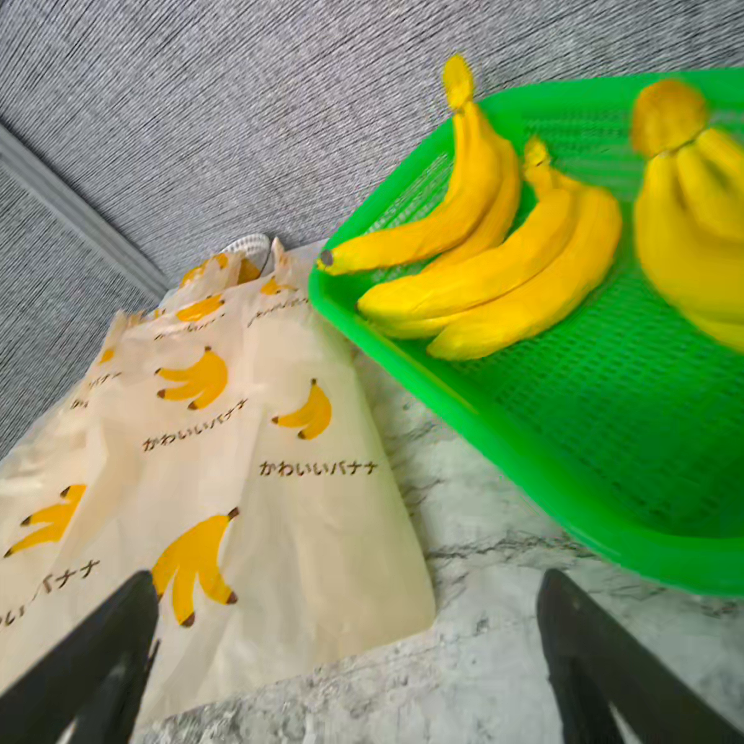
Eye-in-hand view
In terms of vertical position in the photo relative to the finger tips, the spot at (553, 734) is further down.
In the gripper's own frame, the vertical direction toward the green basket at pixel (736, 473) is down.
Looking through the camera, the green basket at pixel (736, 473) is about 22 centimeters away.
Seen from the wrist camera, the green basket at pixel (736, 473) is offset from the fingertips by 21 centimeters right.
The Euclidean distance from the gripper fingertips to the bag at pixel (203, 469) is 25 centimeters.
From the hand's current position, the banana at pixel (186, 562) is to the left.
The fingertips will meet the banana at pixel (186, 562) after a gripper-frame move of 10 centimeters left, 14 centimeters down and 12 centimeters forward.
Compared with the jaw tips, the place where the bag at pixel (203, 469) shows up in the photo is higher.
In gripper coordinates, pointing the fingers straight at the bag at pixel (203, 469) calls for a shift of 11 centimeters left and 12 centimeters down.
